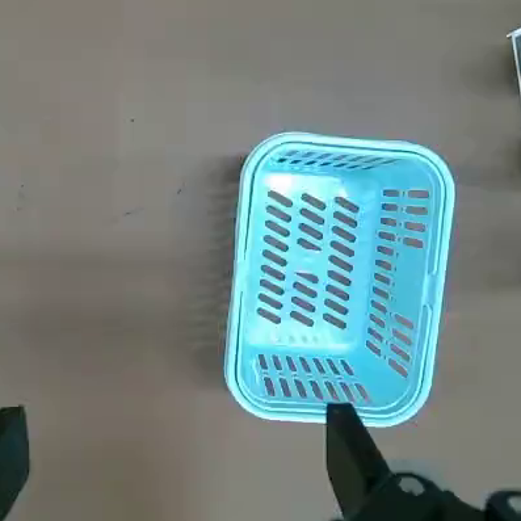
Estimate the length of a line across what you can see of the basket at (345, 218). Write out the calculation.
Physical size ≈ 19.5 cm
Edge pixels: (235, 272), (443, 289)
Apparent size = √((443 − 235)² + (289 − 272)²) = 209 px
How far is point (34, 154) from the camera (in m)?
0.614
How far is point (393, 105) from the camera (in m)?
0.613
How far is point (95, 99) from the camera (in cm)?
61.0
